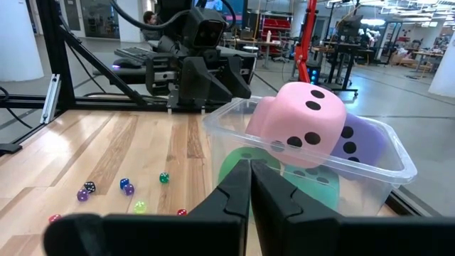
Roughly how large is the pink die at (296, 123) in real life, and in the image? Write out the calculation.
True size ≈ 9.9 cm
Opposite edges: (279, 159), (315, 86)
Size in pixels = sqrt((315 - 279)^2 + (159 - 86)^2) = 81 px
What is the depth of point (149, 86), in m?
0.313
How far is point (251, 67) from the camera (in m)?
0.401
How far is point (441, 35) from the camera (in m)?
4.794
